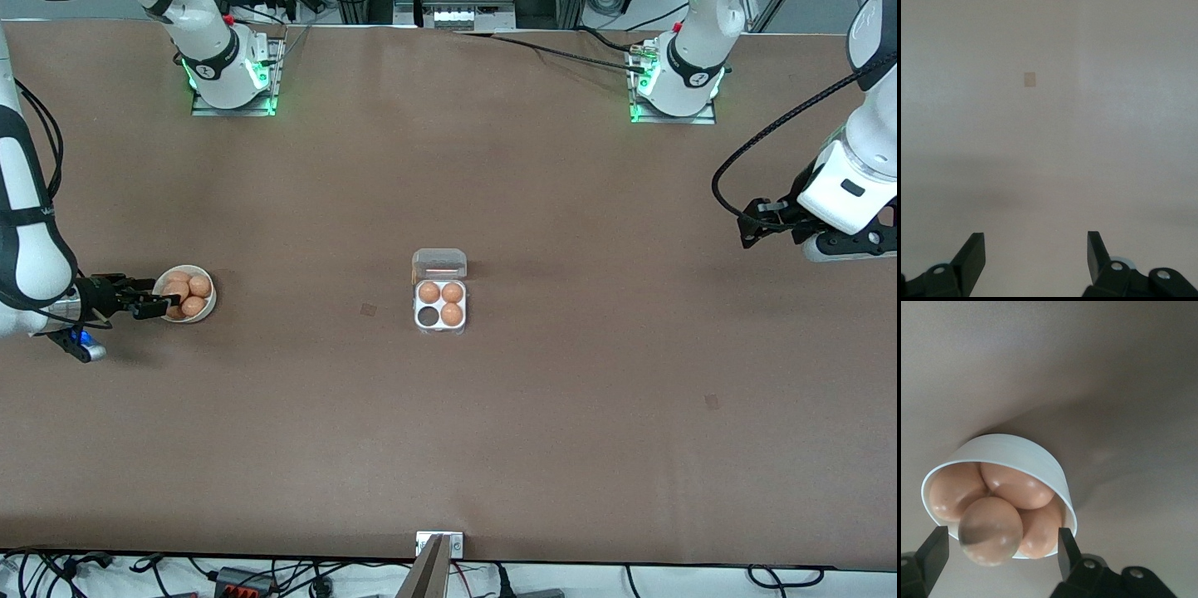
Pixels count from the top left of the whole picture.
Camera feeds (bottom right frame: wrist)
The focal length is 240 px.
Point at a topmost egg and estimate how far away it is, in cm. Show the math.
Pixel: (990, 530)
Opposite edges: (975, 561), (1006, 501)
Span in pixels = √((1006 − 975)² + (561 − 501)²) = 68 px
Real span ≈ 4.2 cm
Distance = focal length × real span ÷ span in pixels = 240 × 4.2 ÷ 68 = 14.8 cm
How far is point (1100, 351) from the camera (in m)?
0.14
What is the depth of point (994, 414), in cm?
17.7
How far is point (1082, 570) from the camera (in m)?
0.11
